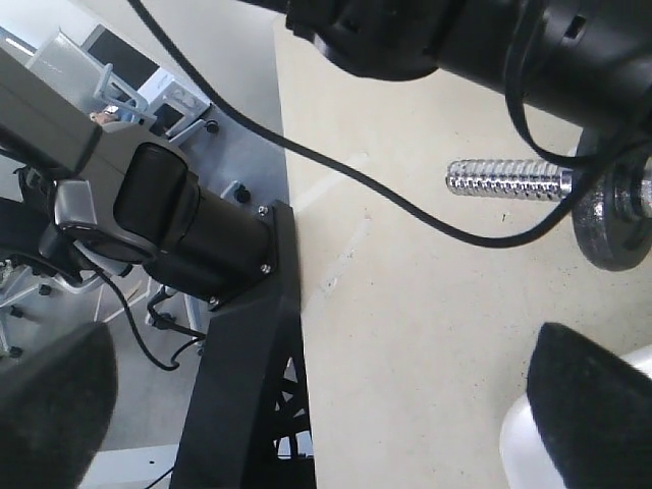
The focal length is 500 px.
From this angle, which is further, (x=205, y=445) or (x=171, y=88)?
(x=171, y=88)

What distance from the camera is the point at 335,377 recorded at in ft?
1.27

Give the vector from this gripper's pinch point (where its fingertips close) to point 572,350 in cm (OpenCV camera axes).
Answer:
(5.0, -0.6, -1.8)

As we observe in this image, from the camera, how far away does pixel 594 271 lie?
0.30m

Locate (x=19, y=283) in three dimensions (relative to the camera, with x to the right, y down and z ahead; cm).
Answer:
(-239.8, 47.6, 399.5)

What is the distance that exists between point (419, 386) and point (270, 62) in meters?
0.68

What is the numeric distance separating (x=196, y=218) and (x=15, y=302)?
167.61 inches

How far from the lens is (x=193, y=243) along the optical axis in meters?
0.43

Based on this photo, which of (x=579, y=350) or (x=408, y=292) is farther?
(x=408, y=292)

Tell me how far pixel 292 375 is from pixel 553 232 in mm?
251

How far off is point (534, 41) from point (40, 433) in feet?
0.57

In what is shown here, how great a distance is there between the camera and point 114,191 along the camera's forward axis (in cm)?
40.1

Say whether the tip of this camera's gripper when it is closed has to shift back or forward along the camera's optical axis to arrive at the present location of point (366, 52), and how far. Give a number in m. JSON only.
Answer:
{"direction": "forward", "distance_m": 0.064}

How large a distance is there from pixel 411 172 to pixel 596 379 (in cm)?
35.9

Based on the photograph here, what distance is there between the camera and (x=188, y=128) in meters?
3.09

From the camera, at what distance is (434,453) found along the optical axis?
312 mm

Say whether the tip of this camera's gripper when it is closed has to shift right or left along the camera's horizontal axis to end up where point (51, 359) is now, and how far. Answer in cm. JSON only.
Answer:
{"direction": "left", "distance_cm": 5.1}

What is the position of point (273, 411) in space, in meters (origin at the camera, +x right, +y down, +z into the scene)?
(-0.045, 0.164, 0.442)

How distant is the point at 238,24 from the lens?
816 mm

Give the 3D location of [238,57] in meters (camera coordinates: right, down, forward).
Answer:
(-0.147, -0.286, 0.870)

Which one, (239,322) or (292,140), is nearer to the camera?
(239,322)

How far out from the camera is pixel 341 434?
1.185ft

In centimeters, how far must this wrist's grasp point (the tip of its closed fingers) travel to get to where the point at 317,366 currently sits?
29.8

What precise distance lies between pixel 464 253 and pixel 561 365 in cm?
27.2

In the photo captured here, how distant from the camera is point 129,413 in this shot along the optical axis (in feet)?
7.04

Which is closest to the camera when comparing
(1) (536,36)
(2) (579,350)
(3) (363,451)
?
(2) (579,350)

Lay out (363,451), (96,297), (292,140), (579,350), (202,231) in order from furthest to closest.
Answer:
(96,297) → (292,140) → (202,231) → (363,451) → (579,350)
